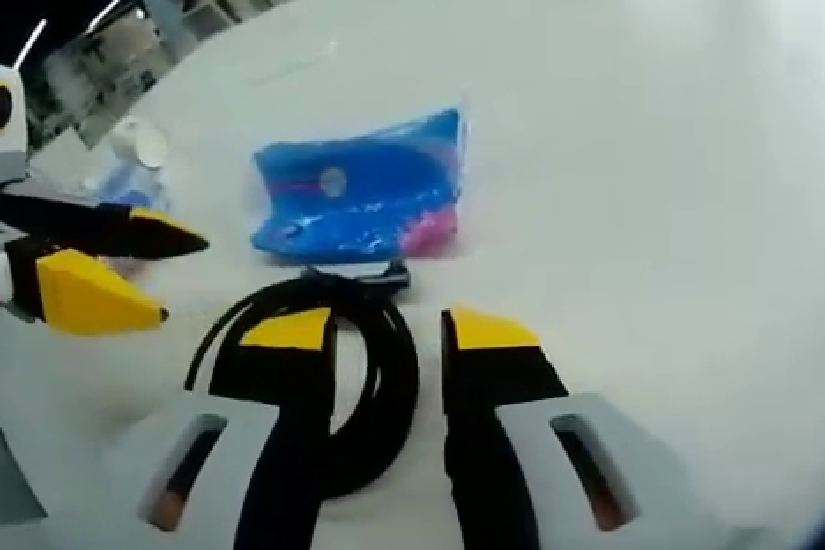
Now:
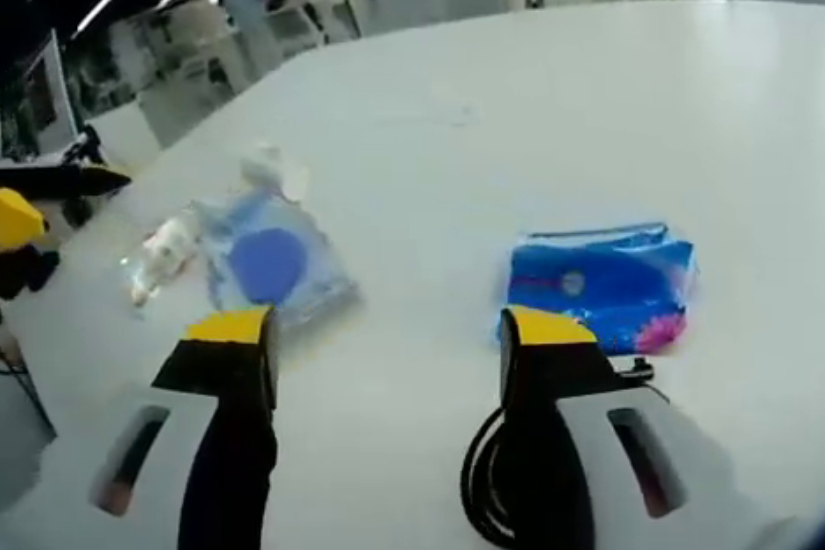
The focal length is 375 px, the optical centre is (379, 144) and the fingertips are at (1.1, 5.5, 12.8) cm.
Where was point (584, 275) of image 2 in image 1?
[345, 172]
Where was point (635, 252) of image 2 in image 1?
[398, 136]
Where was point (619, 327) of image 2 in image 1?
[381, 226]
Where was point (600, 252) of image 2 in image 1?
[357, 142]
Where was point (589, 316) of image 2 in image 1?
[350, 217]
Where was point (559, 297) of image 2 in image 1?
[322, 201]
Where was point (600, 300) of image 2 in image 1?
[365, 199]
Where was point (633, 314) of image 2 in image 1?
[401, 211]
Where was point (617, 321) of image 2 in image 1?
[380, 221]
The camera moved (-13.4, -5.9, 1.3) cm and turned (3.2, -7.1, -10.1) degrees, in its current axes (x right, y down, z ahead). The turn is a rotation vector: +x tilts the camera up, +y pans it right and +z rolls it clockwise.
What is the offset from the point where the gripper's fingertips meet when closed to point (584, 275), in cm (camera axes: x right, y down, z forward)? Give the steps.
Same point in image 1: (345, 172)
Lens distortion: too large to triangulate
Depth by eye: about 21.1 cm
Right of the camera: about 13.6 cm
Down from the camera: about 8.8 cm
From the fingertips = (right, down, depth) - fingertips = (13.6, 8.8, 21.1) - (1.1, 5.5, 12.8) = (12.5, 3.3, 8.3) cm
Between the fingers? no
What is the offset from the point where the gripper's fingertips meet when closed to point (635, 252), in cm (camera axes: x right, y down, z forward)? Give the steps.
Same point in image 1: (398, 136)
Lens distortion: too large to triangulate
Depth by eye: about 19.6 cm
Right of the camera: about 16.8 cm
Down from the camera: about 7.2 cm
From the fingertips = (right, down, depth) - fingertips = (16.8, 7.2, 19.6) - (1.1, 5.5, 12.8) = (15.7, 1.7, 6.8) cm
Between the fingers? no
